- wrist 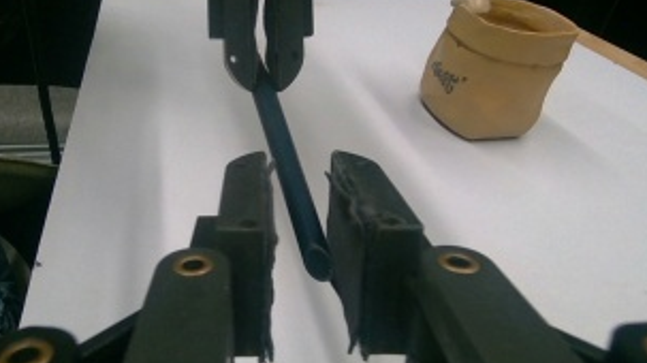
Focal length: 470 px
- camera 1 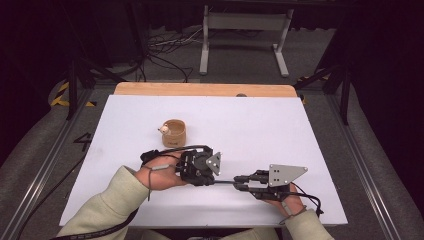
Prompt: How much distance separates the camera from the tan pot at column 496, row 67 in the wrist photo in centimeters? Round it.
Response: roughly 28 centimetres

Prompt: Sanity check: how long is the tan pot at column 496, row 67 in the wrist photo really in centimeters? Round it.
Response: roughly 11 centimetres

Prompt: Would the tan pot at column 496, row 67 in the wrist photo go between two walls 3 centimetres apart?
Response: no

